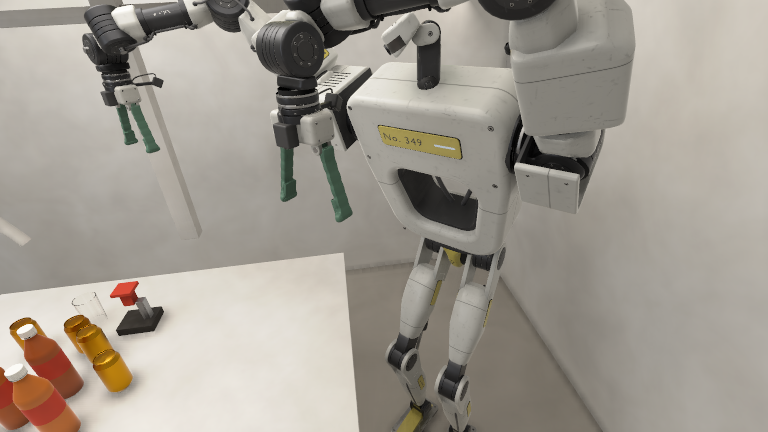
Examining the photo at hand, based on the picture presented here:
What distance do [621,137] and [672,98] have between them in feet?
0.722

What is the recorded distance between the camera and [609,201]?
54.05 inches

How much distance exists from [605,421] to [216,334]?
1577 millimetres

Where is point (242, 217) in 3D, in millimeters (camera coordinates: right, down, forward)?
(-871, 9, 2276)

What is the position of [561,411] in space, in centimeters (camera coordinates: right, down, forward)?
(79.2, 87.2, 165.0)

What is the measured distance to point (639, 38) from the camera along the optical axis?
116.1cm

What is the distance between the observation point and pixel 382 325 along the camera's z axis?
2.137 meters

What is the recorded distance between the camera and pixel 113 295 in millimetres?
1137

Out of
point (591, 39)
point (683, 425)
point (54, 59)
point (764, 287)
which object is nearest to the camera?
point (591, 39)

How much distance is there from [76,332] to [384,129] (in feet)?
3.555

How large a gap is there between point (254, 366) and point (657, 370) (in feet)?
4.282

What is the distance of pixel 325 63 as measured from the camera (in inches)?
37.67

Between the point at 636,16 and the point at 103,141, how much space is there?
2.413 metres

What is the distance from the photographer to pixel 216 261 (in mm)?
2403

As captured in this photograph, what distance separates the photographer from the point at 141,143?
1.978 meters

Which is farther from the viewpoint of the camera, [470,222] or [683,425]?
[683,425]

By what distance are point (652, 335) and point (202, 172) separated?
2.215m

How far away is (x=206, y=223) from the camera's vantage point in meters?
2.261

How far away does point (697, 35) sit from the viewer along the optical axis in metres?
0.979

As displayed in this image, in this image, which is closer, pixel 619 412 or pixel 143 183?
pixel 619 412

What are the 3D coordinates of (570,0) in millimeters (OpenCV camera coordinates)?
(223, -258, 442)

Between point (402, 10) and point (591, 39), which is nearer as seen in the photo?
point (591, 39)

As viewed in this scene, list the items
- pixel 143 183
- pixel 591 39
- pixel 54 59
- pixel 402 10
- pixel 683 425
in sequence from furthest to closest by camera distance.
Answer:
pixel 143 183, pixel 54 59, pixel 683 425, pixel 402 10, pixel 591 39
